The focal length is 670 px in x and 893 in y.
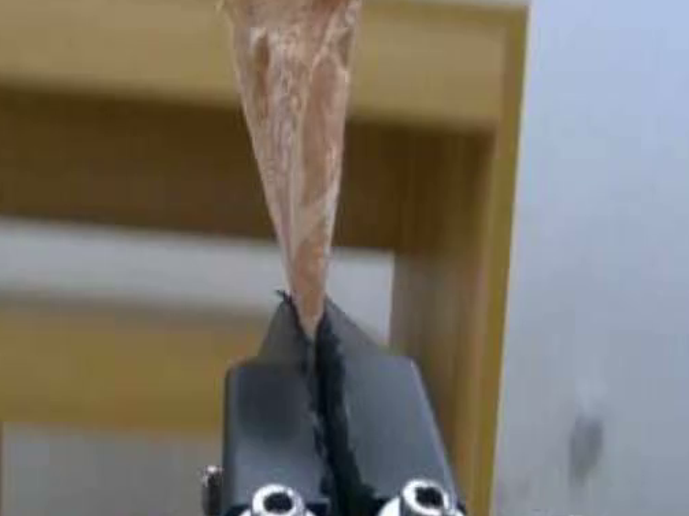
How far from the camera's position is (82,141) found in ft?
3.099

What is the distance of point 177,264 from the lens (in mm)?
1352

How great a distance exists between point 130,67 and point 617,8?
4.029ft

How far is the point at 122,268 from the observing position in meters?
1.324

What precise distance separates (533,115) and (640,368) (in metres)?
0.490

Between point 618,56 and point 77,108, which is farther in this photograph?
point 618,56

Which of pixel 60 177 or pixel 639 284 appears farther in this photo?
pixel 639 284

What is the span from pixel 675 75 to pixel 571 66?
240mm

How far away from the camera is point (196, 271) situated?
136.3 cm

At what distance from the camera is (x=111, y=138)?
951 millimetres

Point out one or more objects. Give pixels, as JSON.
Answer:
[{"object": "stick", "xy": [296, 114]}]

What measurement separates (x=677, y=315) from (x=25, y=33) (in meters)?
1.448

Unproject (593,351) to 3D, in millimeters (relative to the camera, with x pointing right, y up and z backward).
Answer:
(540, -159, -1560)

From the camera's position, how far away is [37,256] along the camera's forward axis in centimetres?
127.9

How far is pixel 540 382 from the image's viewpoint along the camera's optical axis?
1.532 meters

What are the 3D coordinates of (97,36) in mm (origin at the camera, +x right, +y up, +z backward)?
(-251, 169, -665)

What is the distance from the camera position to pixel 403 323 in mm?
1032

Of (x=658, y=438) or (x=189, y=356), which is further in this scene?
(x=658, y=438)
